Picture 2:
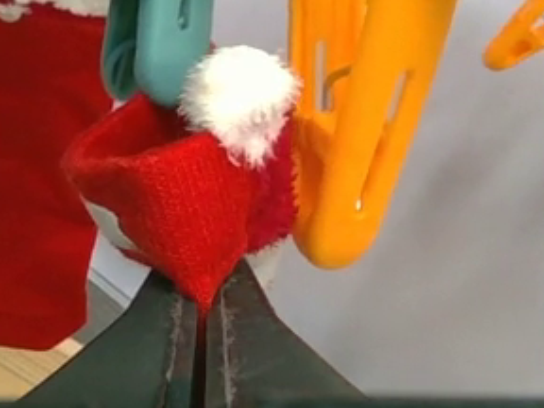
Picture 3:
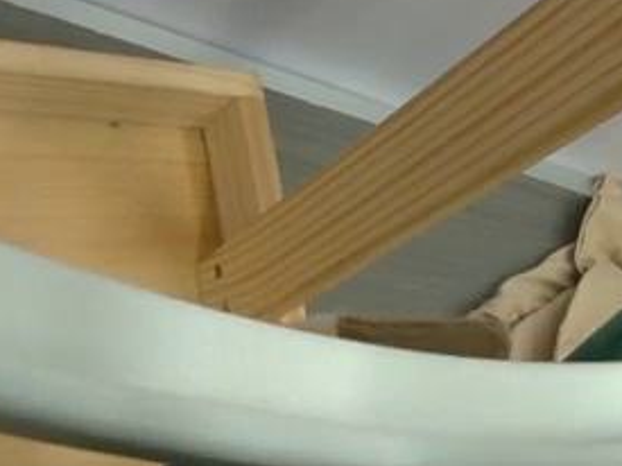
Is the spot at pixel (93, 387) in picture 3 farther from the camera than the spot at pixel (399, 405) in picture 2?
Yes.
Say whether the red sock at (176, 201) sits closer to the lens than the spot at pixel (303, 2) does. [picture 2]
Yes.
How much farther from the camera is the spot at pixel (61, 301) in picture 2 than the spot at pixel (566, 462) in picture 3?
299 millimeters.
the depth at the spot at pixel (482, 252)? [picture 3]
~671 millimeters.
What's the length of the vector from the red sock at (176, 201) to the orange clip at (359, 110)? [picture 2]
~44 millimeters.
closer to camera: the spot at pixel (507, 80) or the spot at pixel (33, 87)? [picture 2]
The spot at pixel (33, 87).
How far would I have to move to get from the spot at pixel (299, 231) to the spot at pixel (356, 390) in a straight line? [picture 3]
~385 millimeters.
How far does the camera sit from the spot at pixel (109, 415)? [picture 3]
~67 millimeters.
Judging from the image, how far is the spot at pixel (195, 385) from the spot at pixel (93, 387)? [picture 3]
~7 millimeters.
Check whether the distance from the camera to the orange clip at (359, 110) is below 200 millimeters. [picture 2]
Yes.
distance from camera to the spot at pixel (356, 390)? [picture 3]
~75 millimeters.
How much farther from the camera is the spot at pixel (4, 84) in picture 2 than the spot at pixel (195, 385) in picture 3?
249 millimeters.
